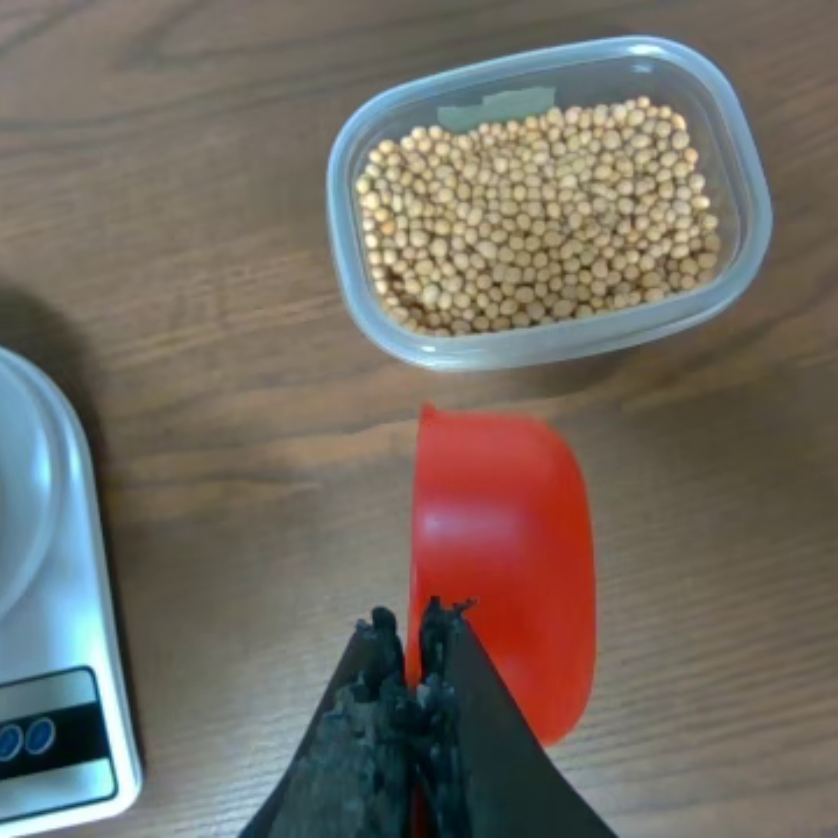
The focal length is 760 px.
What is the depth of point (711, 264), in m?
0.290
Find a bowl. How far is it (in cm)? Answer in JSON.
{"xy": [622, 68], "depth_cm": 29.8}
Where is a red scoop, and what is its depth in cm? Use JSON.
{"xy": [503, 548], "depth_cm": 10.9}
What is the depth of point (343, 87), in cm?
38.0
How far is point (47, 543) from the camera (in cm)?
31.3
